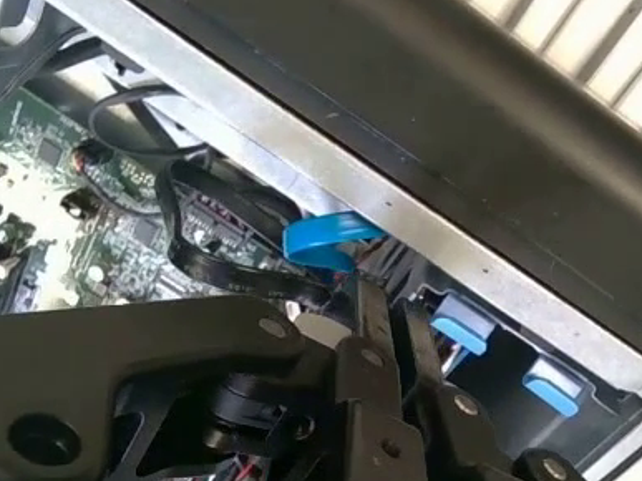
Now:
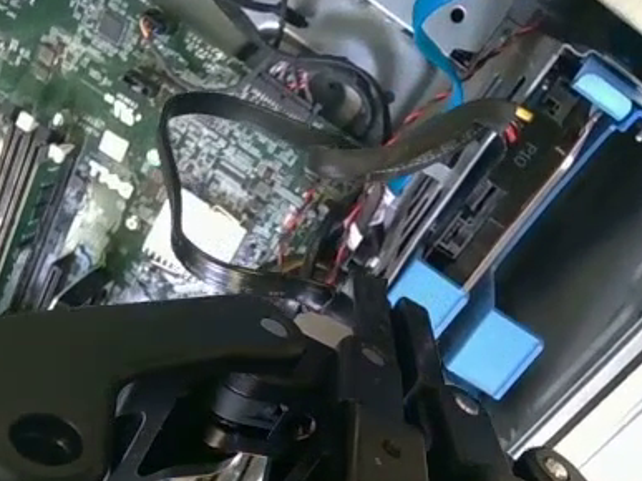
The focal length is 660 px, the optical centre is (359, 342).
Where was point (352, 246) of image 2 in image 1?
hidden
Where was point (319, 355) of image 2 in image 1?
on the gripper
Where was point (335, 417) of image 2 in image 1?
on the gripper
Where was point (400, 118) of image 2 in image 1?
hidden
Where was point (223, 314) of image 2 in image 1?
on the gripper
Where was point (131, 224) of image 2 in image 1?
hidden
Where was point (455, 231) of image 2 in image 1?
hidden
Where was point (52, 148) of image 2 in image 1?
out of view
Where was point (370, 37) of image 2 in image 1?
hidden
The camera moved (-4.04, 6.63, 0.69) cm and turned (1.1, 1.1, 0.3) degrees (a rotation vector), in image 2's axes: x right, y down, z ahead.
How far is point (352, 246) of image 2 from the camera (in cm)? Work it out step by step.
In image 1: hidden, so can't triangulate
Depth: about 29.0 cm
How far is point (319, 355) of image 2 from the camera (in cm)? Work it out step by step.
In image 1: it moves with the camera, so can't triangulate
Depth: about 12.4 cm
